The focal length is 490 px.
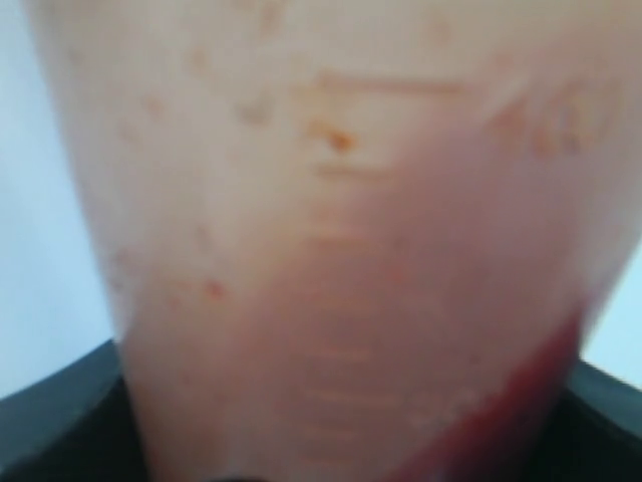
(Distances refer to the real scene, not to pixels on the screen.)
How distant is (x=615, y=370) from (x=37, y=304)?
42.8cm

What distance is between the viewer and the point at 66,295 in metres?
0.41

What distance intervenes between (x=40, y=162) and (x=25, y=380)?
0.18 m

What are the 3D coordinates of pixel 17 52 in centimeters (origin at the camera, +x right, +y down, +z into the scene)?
(-23.1, -12.7, 38.1)

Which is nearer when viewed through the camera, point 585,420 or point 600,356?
point 585,420

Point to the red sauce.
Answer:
(527, 386)

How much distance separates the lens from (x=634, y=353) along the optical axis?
320 millimetres

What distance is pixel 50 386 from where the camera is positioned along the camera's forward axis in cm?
7.8

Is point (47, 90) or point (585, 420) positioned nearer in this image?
point (585, 420)

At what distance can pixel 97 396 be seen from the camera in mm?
76

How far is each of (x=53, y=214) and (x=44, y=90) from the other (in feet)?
0.32

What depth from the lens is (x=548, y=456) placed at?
8.3cm

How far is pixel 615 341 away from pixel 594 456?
0.31 meters

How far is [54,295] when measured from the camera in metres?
0.41

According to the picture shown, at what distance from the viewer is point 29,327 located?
0.40m

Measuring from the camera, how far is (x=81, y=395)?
0.248 feet

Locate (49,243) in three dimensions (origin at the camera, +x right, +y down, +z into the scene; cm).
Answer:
(-21.6, 2.0, 40.0)
